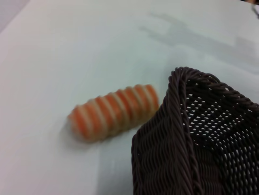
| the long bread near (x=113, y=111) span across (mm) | 70 |
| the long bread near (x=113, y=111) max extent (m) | 0.154 |
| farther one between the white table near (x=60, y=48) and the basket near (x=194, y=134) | white table |
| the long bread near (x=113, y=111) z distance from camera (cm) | 38.9 |
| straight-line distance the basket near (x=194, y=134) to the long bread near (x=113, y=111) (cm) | 13.1 |
